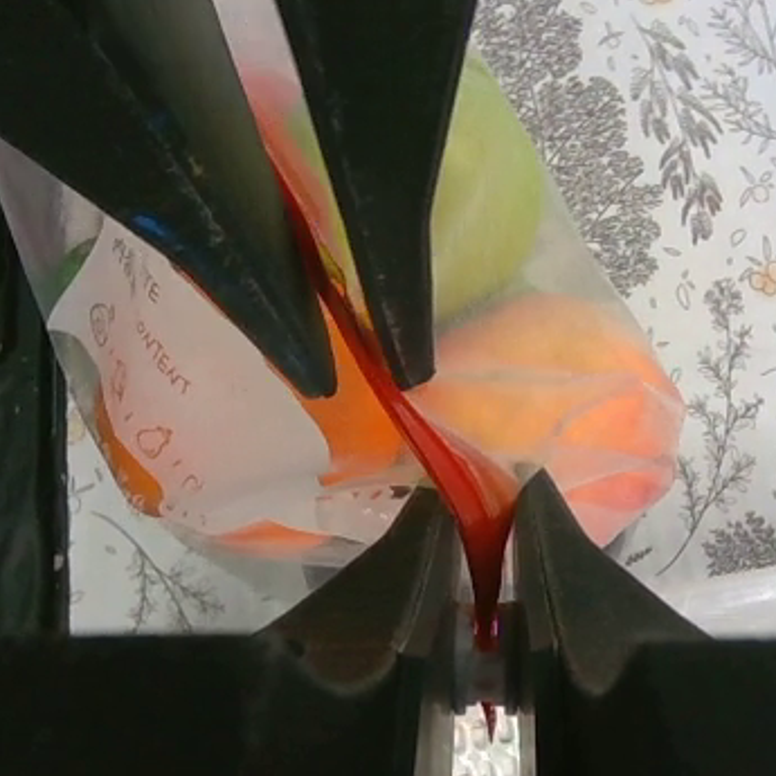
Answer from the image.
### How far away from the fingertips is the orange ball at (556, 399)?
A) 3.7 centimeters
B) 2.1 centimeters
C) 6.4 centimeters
A

